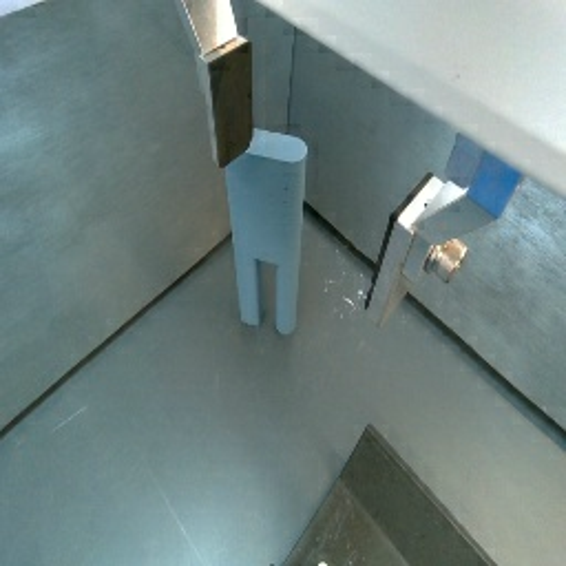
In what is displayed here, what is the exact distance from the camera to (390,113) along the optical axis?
1.139ft

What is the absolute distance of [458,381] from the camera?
0.306 metres

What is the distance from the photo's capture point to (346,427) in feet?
0.942

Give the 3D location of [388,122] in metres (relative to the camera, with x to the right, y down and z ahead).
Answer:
(0.113, -0.124, 0.349)

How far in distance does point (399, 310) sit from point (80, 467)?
0.298m

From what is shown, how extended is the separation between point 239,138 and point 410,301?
243mm

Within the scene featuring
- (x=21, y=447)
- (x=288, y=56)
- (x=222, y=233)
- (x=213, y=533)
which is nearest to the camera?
(x=213, y=533)

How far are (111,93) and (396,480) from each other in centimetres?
33.6

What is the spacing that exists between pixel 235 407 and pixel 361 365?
0.116 metres

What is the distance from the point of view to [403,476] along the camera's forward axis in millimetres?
236

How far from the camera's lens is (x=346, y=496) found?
257 mm

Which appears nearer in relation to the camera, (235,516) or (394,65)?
(394,65)

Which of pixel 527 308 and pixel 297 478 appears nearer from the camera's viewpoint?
pixel 297 478

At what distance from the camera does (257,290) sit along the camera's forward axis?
30.0cm

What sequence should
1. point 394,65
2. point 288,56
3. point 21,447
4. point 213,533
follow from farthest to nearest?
1. point 288,56
2. point 21,447
3. point 213,533
4. point 394,65

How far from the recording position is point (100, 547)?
0.810ft

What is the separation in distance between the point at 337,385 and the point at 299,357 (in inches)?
1.52

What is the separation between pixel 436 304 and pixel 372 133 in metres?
0.144

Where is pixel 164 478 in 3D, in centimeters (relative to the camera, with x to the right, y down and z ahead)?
(-8.7, 11.3, 26.8)

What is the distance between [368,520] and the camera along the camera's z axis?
249 mm

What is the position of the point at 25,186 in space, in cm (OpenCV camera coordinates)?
(-20.5, -6.1, 28.0)

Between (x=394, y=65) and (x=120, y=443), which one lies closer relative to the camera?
(x=394, y=65)

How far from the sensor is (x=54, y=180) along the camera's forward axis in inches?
11.43
